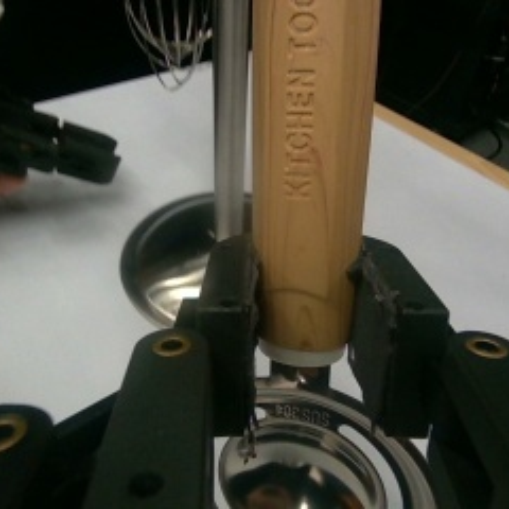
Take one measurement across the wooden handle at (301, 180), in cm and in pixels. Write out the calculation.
Real span ≈ 2.2 cm
Edge pixels: (253, 177), (365, 184)
Span in the image = √((365 − 253)² + (184 − 177)²) = 112 px
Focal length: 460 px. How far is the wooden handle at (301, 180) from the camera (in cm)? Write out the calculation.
Depth = focal length × real span ÷ span in the image = 460 × 2.2 ÷ 112 = 9.0 cm
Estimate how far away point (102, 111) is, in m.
0.470
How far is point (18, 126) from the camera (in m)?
0.313
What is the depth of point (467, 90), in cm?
146.1
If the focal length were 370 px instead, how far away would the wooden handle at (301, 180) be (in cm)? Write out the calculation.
Depth = focal length × real span ÷ span in the image = 370 × 2.2 ÷ 112 = 7.3 cm
